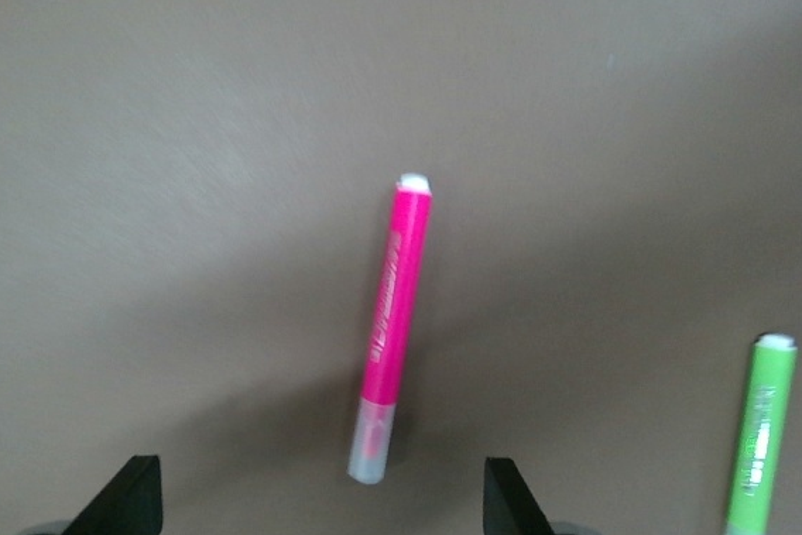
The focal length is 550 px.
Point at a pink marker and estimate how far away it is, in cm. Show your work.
Pixel: (413, 201)
Opposite edges: (364, 481), (417, 175)
Apparent span = √((417 − 364)² + (481 − 175)²) = 311 px
Real span ≈ 13.8 cm
Distance = focal length × real span / apparent span = 550 × 13.8 / 311 = 24.4 cm
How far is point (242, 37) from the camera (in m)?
0.223
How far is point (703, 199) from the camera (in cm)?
25.9
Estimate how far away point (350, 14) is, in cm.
22.8
